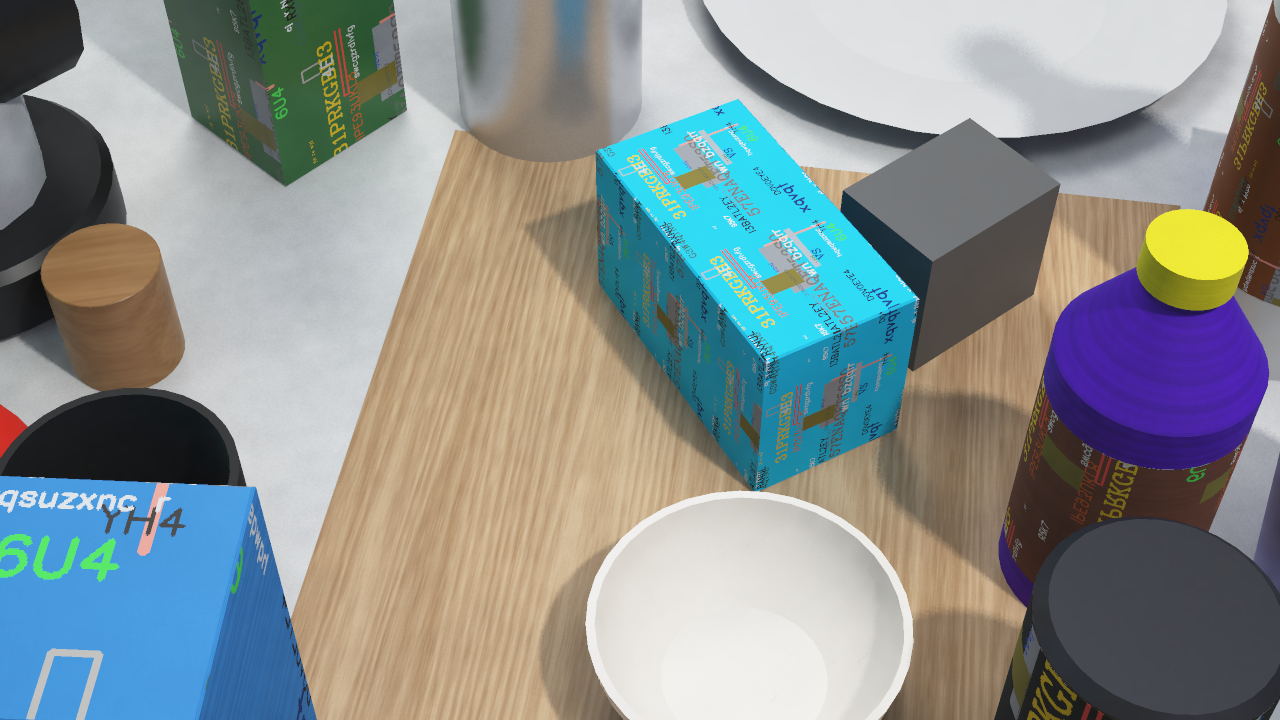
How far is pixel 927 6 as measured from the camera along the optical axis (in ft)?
2.825

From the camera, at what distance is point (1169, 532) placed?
0.521 m

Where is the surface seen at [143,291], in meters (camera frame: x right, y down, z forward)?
(-0.188, -0.026, 0.671)

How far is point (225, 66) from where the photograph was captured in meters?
0.754

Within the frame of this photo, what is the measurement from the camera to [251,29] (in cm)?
71.7

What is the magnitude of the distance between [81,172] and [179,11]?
0.082 m

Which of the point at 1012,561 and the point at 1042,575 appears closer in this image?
the point at 1042,575

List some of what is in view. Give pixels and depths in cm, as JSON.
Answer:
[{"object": "box", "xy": [752, 292], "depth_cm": 63.4}, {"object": "cylinder", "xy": [114, 306], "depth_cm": 66.6}]

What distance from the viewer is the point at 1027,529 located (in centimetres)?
61.2

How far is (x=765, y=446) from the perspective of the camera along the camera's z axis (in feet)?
2.128

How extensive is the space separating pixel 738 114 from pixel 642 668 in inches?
8.88

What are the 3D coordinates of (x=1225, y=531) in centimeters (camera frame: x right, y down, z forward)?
(21.7, 6.4, 65.8)

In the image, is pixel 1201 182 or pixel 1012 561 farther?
pixel 1201 182

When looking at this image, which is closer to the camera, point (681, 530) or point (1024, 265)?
point (681, 530)

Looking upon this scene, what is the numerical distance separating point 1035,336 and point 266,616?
397 millimetres

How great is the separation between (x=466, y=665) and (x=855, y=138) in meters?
0.320

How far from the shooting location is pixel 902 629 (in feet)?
1.914

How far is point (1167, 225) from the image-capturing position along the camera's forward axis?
1.745 ft
